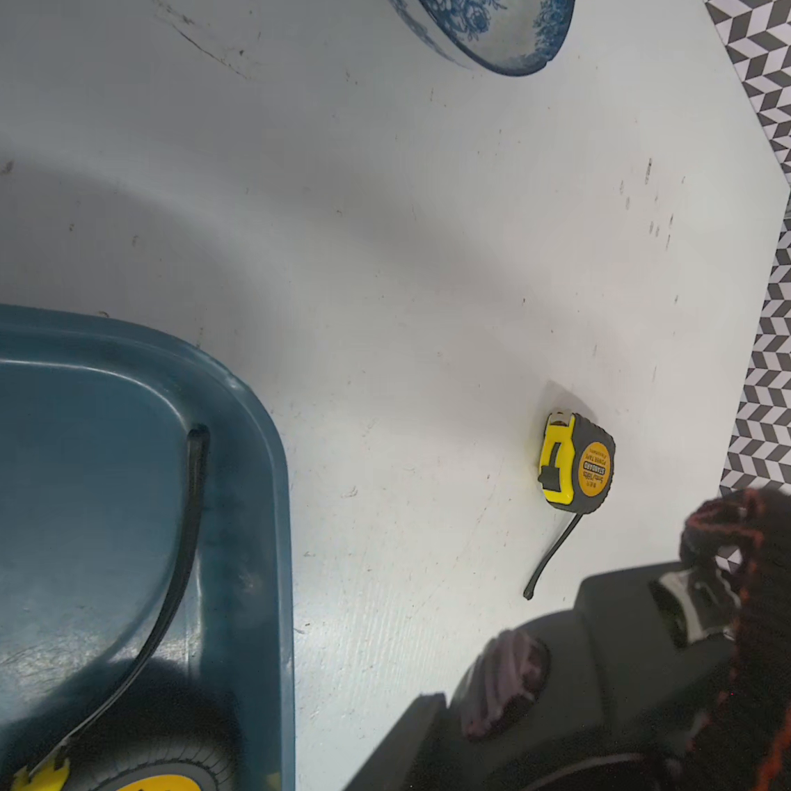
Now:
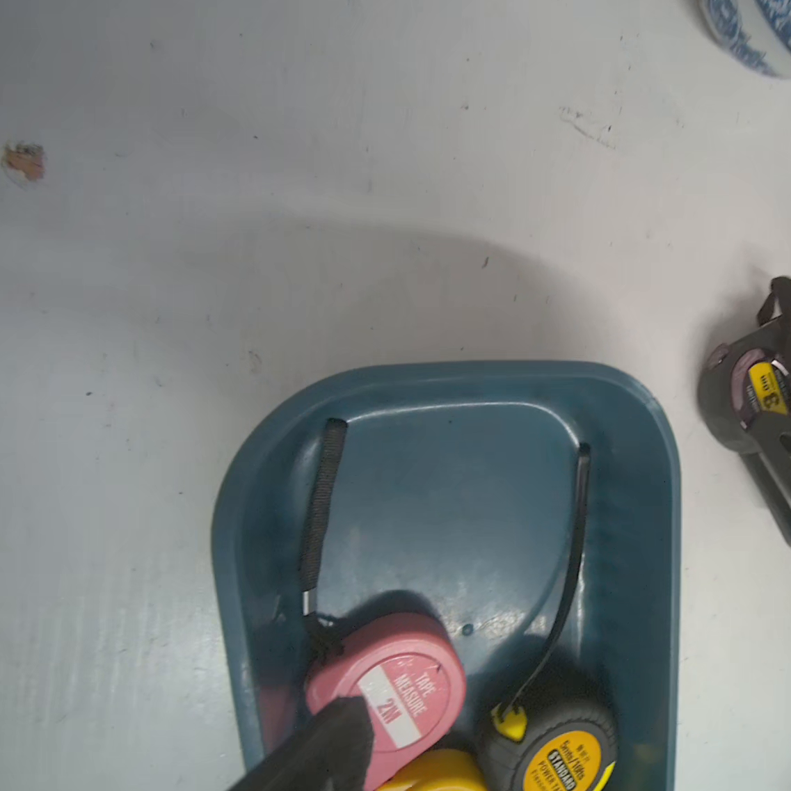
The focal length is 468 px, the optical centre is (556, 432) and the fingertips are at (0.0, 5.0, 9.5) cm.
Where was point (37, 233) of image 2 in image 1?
out of view
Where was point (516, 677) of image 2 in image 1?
[69, 721]
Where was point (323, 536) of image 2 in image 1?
out of view
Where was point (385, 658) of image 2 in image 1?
out of view
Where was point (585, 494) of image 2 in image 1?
[199, 487]
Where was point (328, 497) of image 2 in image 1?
out of view
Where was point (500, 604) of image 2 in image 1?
[48, 628]
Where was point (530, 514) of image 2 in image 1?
[118, 509]
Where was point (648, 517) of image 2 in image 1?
[260, 515]
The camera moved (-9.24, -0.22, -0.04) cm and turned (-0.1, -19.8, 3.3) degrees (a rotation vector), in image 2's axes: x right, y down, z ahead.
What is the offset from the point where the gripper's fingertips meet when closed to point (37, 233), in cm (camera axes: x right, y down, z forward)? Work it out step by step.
Match in image 1: out of view, so can't triangulate
Depth: about 15.4 cm
Right of the camera: about -17.2 cm
Down from the camera: about -6.2 cm
From the fingertips = (right, down, depth) - fingertips = (-17.2, -6.2, 15.4) - (0.0, 5.0, 9.5) = (-17.2, -11.2, 5.9) cm
Between the fingers? no
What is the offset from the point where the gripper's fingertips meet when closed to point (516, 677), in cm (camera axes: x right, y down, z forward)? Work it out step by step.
Match in image 1: (69, 721)
Lens distortion: small
With the camera's turn undone = (69, 721) rotated by (0.1, 19.8, -3.3) degrees = (337, 673)
Disparity in x = 337 - 516 = -179 px
Pixels from centre = 337 - 556 = -219 px
Depth = (focal length * move right - pixels from centre * move ahead) / disparity = (468 * (-9.24) - (-219) * (-0.04)) / (-179) = (-4324.32 - 8.76) / (-179) = -4333.08 / (-179) = 24.2 cm
Right of the camera: about -2.2 cm
Down from the camera: about 11.9 cm
From the fingertips = (right, down, depth) - fingertips = (-2.2, 11.9, 24.2) - (0.0, 5.0, 9.5) = (-2.2, 6.9, 14.7) cm
Between the fingers? no
